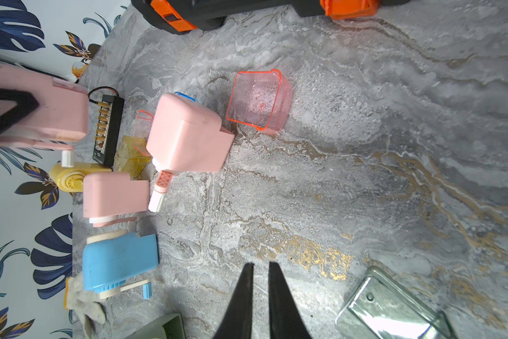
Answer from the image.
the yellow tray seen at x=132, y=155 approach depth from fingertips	0.23 metres
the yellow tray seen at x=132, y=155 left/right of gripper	left
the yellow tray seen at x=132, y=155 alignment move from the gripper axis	0.22 metres to the left, 0.04 metres down
